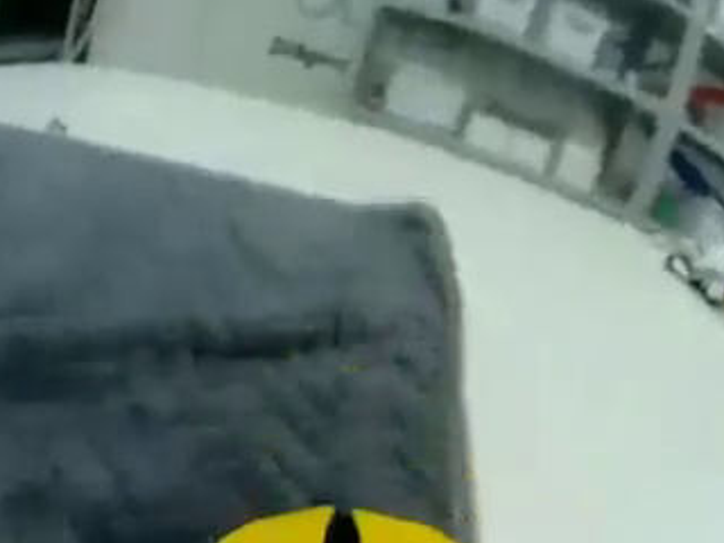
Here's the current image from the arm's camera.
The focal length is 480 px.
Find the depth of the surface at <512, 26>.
Approx. 1.83 meters.
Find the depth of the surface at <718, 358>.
Approx. 0.36 meters.
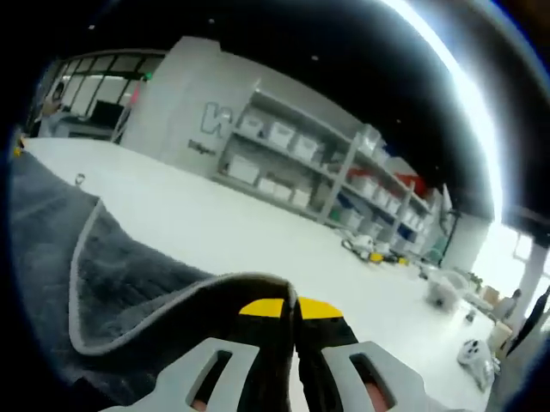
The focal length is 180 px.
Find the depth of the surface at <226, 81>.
Approx. 2.08 meters.
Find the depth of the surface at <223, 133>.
Approx. 2.32 meters.
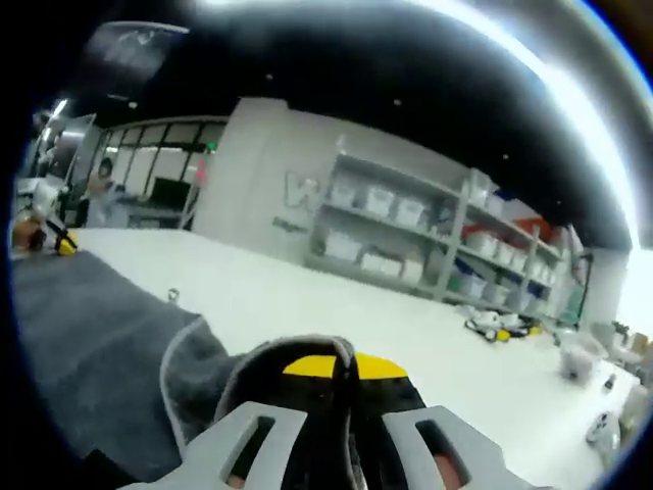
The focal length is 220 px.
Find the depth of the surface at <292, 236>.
Approx. 2.69 meters.
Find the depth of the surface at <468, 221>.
Approx. 2.72 meters.
